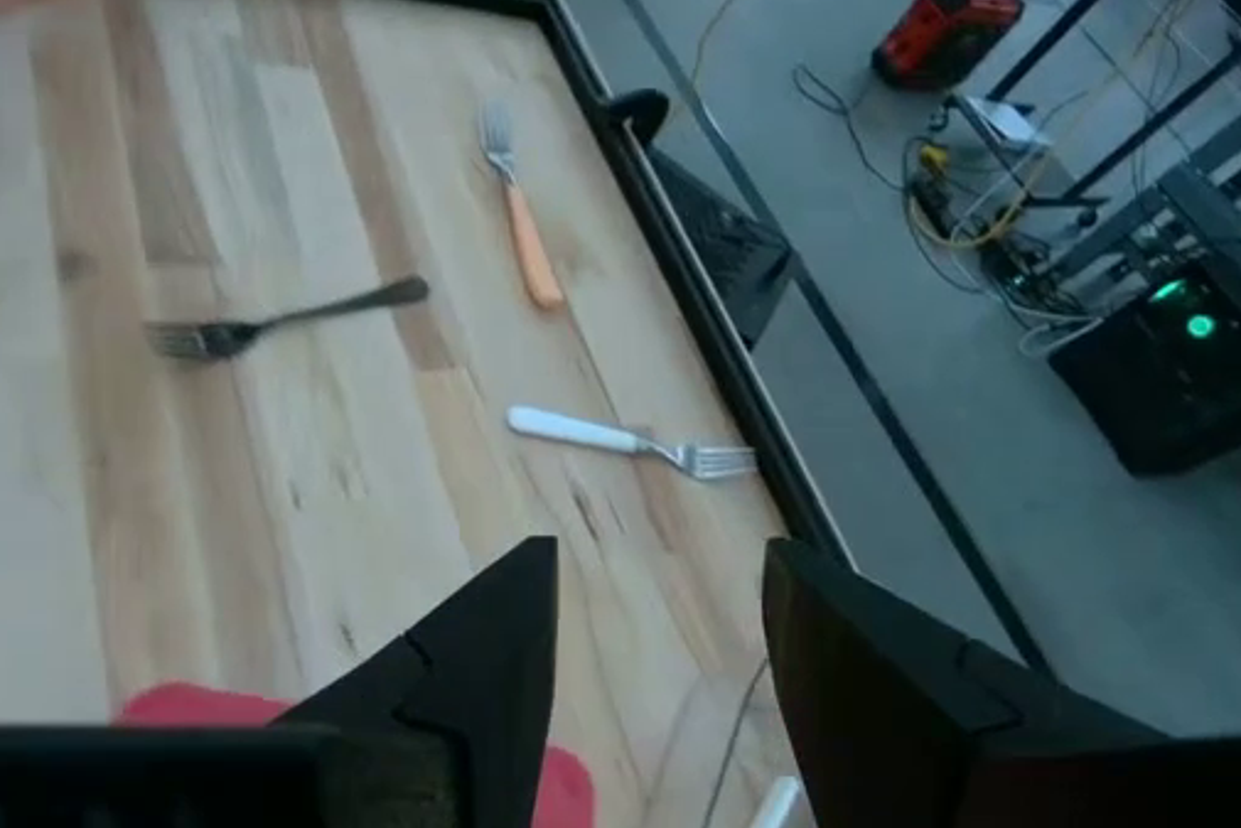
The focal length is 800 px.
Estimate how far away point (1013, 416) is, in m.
2.33
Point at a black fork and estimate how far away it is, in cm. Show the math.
Pixel: (286, 315)
Opposite edges: (156, 347), (427, 298)
Apparent size = sqrt((427 - 156)^2 + (347 - 298)^2) = 275 px
Real size ≈ 16.0 cm
Depth = focal length * real size / apparent size = 800 * 16.0 / 275 = 46.5 cm
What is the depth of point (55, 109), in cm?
47.2
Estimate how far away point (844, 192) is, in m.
2.59
